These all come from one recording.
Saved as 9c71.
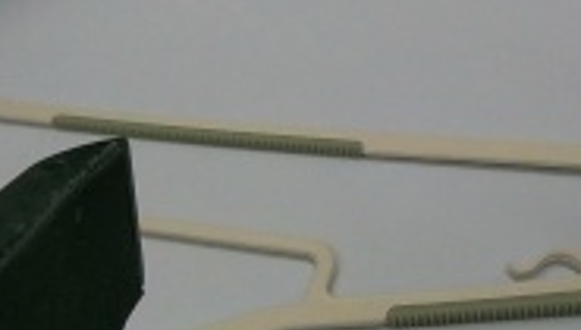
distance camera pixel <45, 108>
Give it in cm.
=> 33.6
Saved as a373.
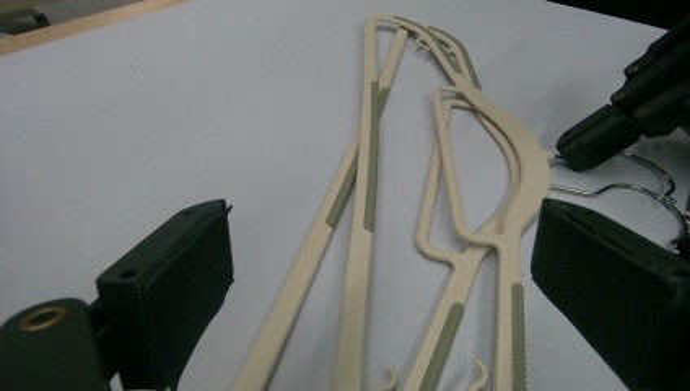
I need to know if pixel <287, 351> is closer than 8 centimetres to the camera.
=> no
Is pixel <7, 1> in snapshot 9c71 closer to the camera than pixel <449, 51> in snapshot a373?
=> no
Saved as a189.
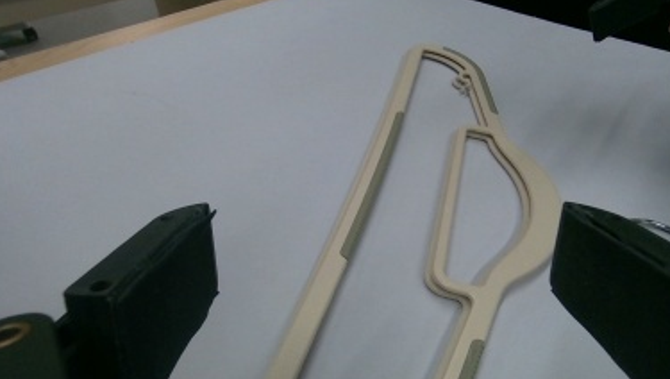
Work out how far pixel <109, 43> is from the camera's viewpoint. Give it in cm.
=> 43.8
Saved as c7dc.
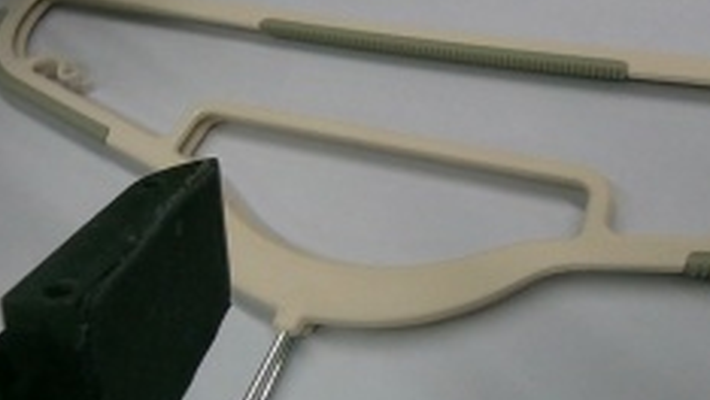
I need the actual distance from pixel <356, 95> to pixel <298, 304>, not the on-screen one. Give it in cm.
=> 8.8
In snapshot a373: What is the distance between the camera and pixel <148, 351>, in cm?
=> 6.2
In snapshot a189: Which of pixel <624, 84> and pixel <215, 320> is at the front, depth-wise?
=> pixel <215, 320>
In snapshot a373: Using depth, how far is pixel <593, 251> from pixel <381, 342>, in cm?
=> 10.4
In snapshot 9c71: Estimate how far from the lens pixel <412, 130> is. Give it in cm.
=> 28.1
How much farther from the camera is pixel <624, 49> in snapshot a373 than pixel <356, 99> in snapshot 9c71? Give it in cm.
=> 5.5
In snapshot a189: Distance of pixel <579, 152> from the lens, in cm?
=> 28.5
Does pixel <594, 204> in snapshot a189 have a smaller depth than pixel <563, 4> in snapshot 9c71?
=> yes
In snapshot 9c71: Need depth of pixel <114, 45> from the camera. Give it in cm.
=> 36.8
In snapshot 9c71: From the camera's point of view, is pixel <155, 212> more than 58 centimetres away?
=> no
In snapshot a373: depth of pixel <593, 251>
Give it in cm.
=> 7.4
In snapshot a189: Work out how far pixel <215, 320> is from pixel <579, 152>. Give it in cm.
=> 27.5
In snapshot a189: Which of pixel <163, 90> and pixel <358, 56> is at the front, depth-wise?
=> pixel <163, 90>
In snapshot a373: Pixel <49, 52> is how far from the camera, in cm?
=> 31.8
